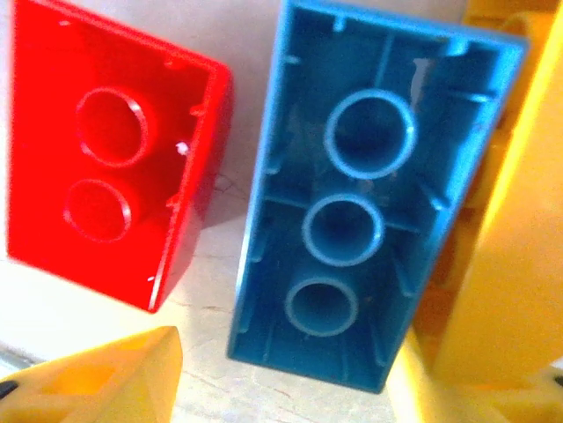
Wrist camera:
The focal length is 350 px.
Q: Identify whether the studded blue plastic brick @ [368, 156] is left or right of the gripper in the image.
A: Right, that's it.
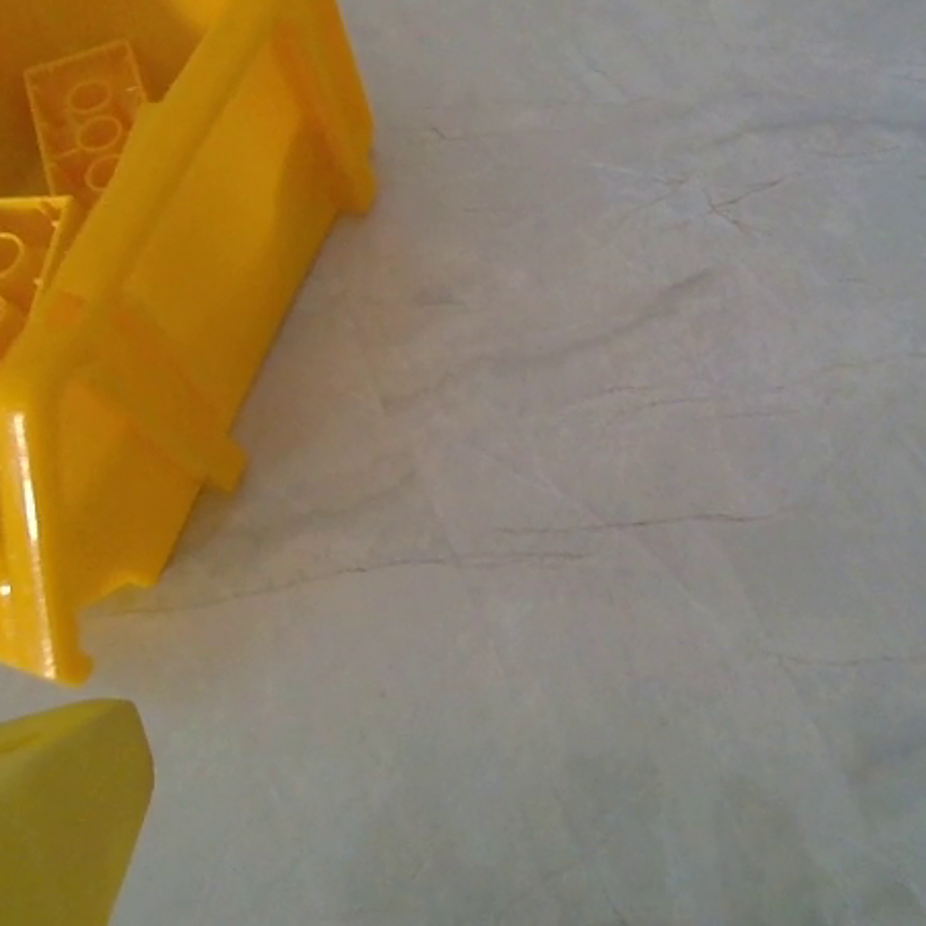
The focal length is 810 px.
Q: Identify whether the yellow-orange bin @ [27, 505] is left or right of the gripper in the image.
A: Left, that's it.
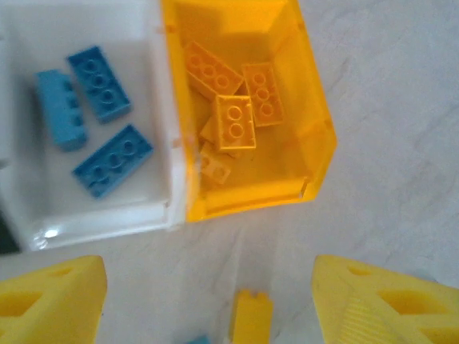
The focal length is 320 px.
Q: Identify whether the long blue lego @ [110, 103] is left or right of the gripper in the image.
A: Left, that's it.
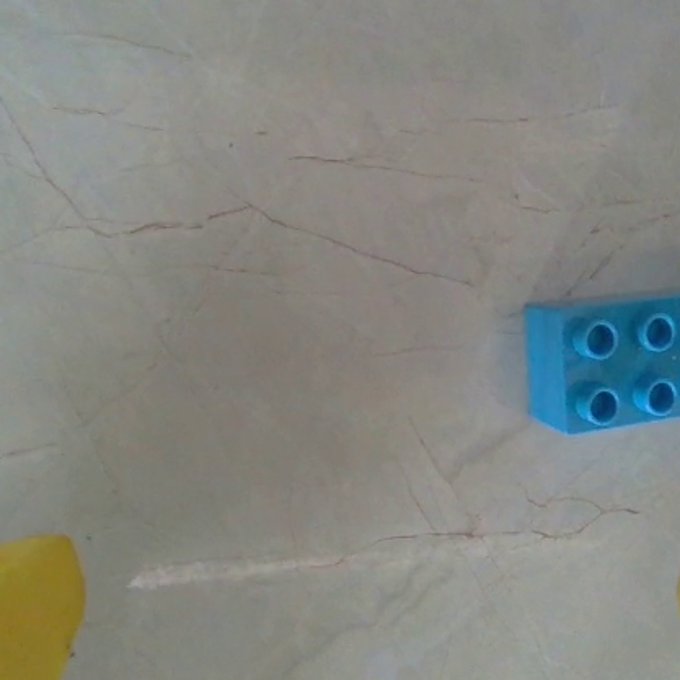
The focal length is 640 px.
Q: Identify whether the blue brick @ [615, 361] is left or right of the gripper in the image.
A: Right, that's it.
